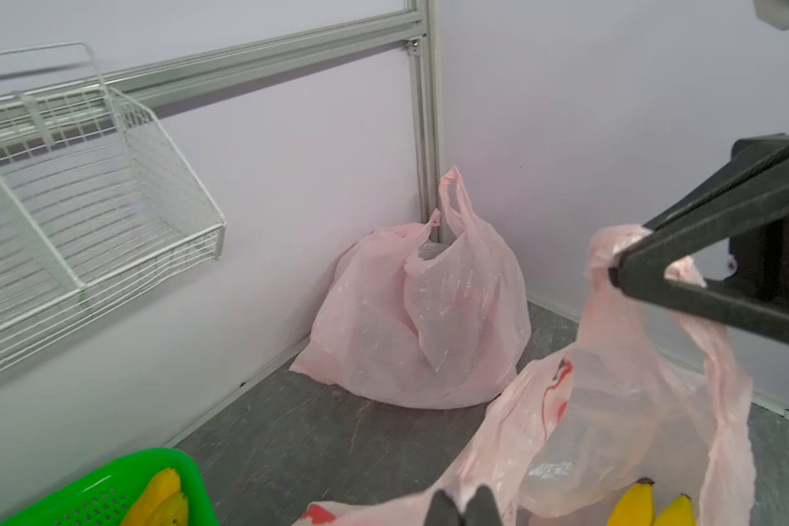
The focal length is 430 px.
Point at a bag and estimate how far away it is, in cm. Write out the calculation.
Location: (422, 326)
Endpoints: (388, 403), (474, 213)
Apparent span = √((474 − 388)² + (403 − 213)²) = 209 px
Actual span ≈ 31.2 cm
Distance = focal length × actual span / apparent span = 430 × 31.2 / 209 = 64.2 cm
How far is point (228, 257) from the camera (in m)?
0.57
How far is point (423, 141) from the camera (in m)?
0.79
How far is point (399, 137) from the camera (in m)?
0.75
